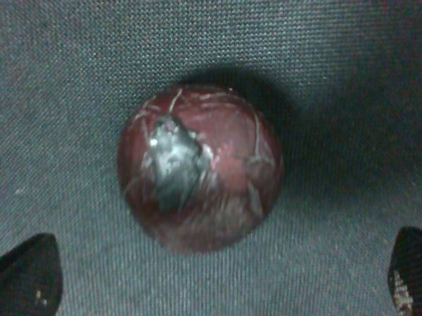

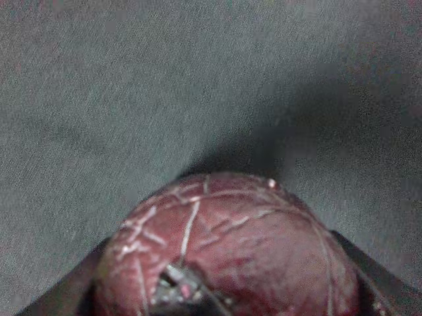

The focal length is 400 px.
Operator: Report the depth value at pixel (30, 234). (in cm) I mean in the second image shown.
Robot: 25.5 centimetres
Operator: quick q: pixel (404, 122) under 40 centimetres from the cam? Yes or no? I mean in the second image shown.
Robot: yes
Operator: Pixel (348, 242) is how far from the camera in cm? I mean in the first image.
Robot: 18.7 centimetres
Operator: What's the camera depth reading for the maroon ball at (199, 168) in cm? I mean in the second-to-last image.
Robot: 11.9 centimetres
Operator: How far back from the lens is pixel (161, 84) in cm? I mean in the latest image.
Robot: 25.7 centimetres
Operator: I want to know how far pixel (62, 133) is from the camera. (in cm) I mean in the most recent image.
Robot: 25.5 centimetres
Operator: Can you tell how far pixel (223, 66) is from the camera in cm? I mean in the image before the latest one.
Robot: 16.4 centimetres
